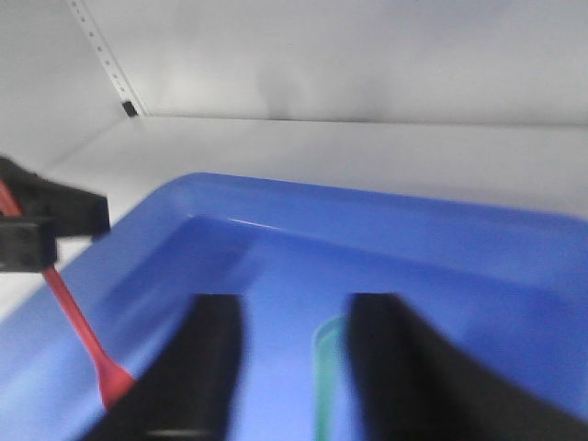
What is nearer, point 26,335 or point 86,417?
point 86,417

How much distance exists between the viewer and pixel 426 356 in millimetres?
78

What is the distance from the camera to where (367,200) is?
280mm

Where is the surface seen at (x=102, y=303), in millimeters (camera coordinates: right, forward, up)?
(-134, 319, -69)

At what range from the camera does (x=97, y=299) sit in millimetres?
322

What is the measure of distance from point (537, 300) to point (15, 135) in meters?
0.578

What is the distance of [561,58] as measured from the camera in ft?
1.023

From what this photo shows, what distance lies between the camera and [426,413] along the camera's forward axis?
0.227ft

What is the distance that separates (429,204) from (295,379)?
12.2cm

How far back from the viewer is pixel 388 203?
10.70 inches

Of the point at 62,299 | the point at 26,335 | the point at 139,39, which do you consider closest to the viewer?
the point at 62,299

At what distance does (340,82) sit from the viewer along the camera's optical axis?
434 mm

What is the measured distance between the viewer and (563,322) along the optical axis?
0.216 metres

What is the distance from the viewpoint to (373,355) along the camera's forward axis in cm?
8.7

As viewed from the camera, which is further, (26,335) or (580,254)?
(26,335)

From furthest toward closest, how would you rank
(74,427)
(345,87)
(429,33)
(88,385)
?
(345,87) > (429,33) > (88,385) > (74,427)

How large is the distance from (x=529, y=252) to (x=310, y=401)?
0.132m

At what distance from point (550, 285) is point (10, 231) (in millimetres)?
242

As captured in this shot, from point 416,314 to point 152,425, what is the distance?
0.185 ft

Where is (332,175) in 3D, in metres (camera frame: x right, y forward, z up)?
(0.032, 0.375, 0.024)

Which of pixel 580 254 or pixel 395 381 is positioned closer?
pixel 395 381

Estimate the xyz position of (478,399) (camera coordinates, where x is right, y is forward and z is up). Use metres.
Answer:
(0.026, 0.065, -0.028)

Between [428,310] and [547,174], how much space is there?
14.2cm
